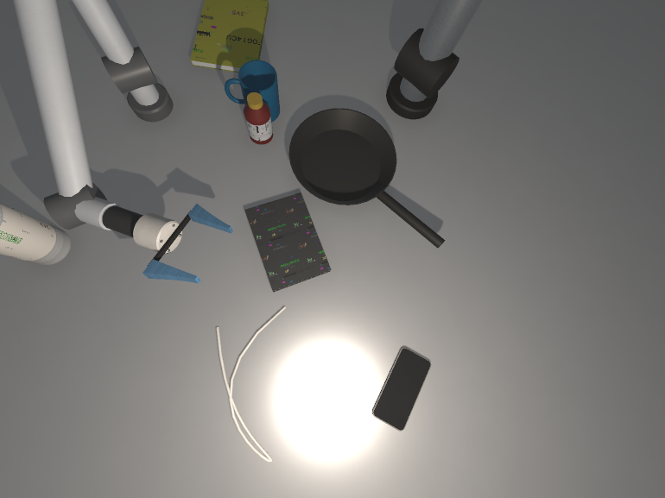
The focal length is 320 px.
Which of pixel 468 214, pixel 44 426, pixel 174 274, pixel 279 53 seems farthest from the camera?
pixel 279 53

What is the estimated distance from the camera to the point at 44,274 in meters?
0.62

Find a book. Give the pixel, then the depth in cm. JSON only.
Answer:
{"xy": [230, 31], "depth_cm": 79.1}

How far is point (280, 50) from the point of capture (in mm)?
811

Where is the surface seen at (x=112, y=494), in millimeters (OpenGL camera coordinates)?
(-369, -414, -540)

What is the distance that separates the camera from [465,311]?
682 mm

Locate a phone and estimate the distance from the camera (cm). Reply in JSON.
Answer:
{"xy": [402, 388], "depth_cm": 62.0}

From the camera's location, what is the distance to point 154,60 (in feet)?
2.51

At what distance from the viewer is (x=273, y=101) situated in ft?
2.29

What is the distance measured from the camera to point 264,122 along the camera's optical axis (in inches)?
26.28

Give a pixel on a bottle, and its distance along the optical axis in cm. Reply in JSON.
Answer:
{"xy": [258, 119], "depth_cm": 65.6}

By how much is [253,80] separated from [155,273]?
47.7cm

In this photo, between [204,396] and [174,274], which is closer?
[174,274]

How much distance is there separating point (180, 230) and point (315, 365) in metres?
0.36

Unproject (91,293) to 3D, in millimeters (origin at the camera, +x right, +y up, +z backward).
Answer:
(-463, -85, -619)

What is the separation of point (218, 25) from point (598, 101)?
3.398ft

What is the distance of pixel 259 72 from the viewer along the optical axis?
0.70 metres

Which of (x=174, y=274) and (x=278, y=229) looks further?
(x=278, y=229)

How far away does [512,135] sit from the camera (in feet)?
2.67

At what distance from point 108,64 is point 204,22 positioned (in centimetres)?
30.5
